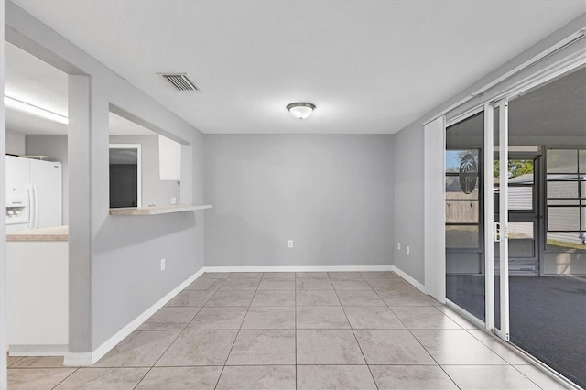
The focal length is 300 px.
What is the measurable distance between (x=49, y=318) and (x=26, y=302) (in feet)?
0.72

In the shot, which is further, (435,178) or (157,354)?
(435,178)

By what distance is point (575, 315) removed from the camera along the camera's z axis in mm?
3145

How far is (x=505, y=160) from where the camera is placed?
2.57 m

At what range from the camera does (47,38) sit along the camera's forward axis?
192 cm

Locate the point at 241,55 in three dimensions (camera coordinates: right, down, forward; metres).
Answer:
(-0.39, -1.06, 2.30)

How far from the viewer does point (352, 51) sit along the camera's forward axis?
7.34 ft

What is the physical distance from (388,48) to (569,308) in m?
3.49

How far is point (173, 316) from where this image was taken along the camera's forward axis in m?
3.25

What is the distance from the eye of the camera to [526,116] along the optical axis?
383 centimetres

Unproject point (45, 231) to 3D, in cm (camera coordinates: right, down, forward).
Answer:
(-212, 31, 259)

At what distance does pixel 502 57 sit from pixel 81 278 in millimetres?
3607

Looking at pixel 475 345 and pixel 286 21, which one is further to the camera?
pixel 475 345

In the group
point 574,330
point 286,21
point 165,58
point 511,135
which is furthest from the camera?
point 511,135

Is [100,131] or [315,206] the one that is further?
[315,206]

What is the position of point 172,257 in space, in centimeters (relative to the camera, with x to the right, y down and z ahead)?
(-154, 80, 387)

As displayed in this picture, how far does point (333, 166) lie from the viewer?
5.10m

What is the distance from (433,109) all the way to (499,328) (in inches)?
95.9

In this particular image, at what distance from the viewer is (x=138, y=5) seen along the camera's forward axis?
1712mm

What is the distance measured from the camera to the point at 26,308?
7.83 ft

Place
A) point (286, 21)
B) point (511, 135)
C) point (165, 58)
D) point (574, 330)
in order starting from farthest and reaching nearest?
point (511, 135)
point (574, 330)
point (165, 58)
point (286, 21)

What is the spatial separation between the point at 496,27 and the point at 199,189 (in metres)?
4.13

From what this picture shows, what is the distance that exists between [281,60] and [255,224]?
125 inches
